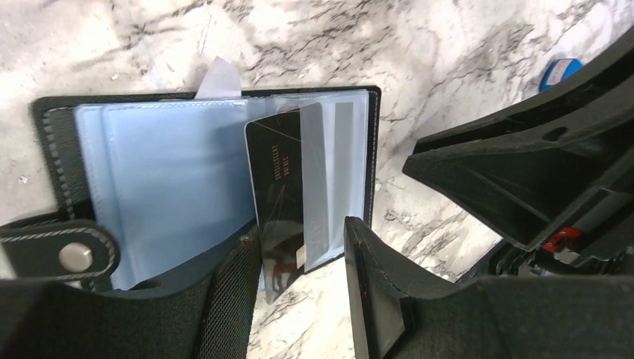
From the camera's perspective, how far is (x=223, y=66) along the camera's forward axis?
0.138 meters

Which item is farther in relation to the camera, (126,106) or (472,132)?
(472,132)

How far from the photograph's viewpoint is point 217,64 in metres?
0.137

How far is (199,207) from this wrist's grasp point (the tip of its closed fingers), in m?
0.046

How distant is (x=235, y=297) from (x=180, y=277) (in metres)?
0.021

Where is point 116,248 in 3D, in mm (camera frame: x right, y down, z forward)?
(-72, 23, 114)

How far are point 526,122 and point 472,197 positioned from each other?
48mm

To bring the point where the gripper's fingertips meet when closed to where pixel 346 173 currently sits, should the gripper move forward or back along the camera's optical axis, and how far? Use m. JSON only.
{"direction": "forward", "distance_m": 0.034}

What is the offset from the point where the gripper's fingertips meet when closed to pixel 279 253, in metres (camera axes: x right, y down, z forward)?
(-0.012, 0.015, 0.004)

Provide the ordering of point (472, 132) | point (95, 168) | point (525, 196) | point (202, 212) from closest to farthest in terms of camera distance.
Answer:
point (95, 168)
point (202, 212)
point (525, 196)
point (472, 132)

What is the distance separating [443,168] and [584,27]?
0.926 feet

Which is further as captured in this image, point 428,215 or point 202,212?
point 428,215

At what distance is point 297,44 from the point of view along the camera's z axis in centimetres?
15.5

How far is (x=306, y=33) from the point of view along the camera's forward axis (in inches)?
6.16

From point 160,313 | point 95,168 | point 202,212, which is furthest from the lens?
point 202,212

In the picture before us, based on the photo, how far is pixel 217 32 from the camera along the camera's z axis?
0.134m

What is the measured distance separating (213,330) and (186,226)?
0.069 meters

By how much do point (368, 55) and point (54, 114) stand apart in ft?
0.478

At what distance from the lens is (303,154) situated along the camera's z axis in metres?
0.151

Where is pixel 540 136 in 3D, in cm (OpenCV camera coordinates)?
(9.7, -2.1, 14.1)

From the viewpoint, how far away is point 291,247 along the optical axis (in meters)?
0.159

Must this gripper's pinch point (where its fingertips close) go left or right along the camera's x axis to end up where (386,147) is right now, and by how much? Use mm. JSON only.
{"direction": "right", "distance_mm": 50}

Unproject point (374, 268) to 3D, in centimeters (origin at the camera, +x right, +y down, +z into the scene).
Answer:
(1.5, 2.2, 8.6)

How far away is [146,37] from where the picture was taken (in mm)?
121

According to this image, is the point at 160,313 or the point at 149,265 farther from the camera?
the point at 149,265

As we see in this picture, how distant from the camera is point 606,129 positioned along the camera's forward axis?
12.1 cm
